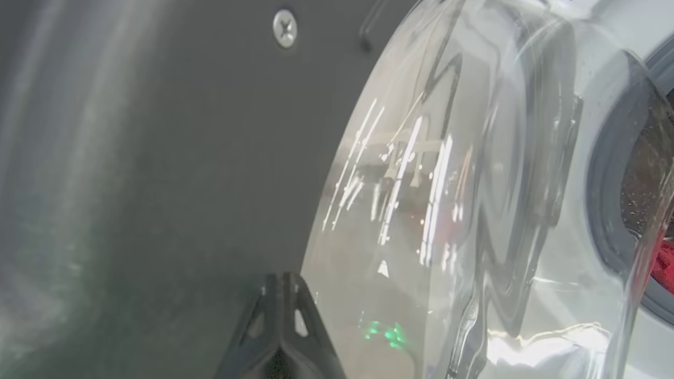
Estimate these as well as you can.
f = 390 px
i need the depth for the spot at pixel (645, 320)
42.5 centimetres

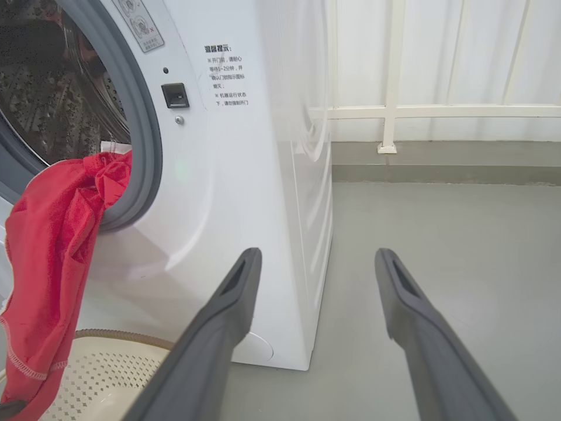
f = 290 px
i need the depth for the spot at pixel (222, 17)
22.3 centimetres

